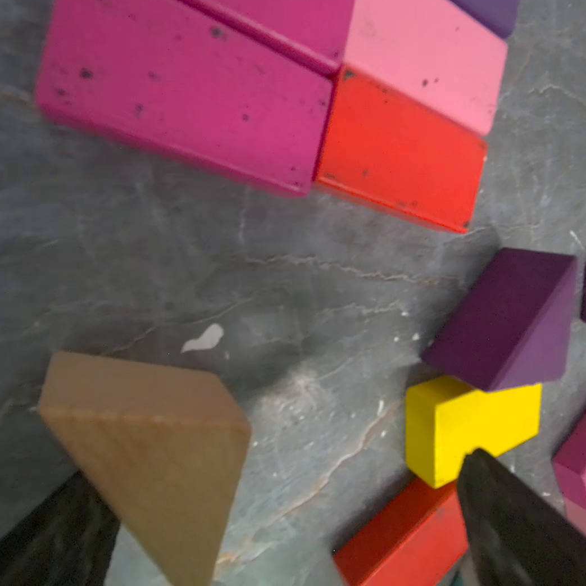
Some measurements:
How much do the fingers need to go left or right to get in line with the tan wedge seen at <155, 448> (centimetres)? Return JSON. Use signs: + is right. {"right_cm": -2.5}
